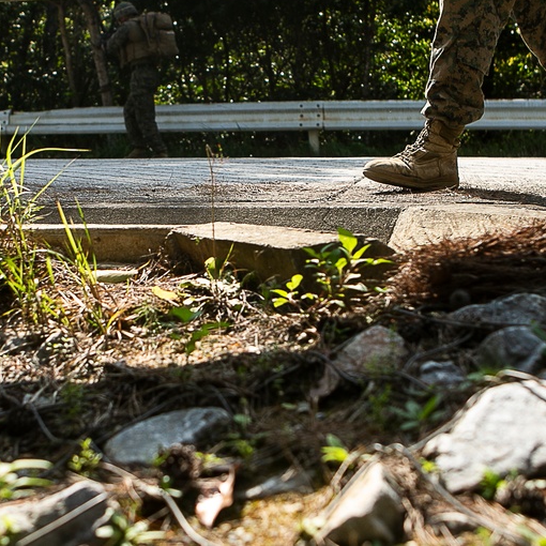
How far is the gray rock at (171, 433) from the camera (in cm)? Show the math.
Opposite edges: (108, 460), (221, 408)
True size: about 28.3 cm
Apparent size = sqrt((221 - 108)^2 + (460 - 408)^2) = 124 px
Focal length: about 1030 px
Distance from the camera = focal length * true size / apparent size = 1030 * 28.3 / 124 = 235.1 cm
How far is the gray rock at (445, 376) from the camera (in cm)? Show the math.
Opposite edges: (418, 375), (466, 376)
True size: about 11.0 cm
Apparent size = sqrt((466 - 418)^2 + (376 - 375)^2) = 48 px
Distance from the camera = focal length * true size / apparent size = 1030 * 11.0 / 48 = 236.0 cm
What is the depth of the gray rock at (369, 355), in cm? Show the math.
Opposite edges: (333, 361), (404, 344)
True size: about 18.3 cm
Apparent size = sqrt((404 - 333)^2 + (361 - 344)^2) = 73 px
Distance from the camera = focal length * true size / apparent size = 1030 * 18.3 / 73 = 258.2 cm
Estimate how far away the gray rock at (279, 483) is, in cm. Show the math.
Opposite edges: (238, 494), (311, 483)
True size: about 14.8 cm
Apparent size = sqrt((311 - 238)^2 + (494 - 483)^2) = 74 px
Distance from the camera = focal length * true size / apparent size = 1030 * 14.8 / 74 = 206.0 cm
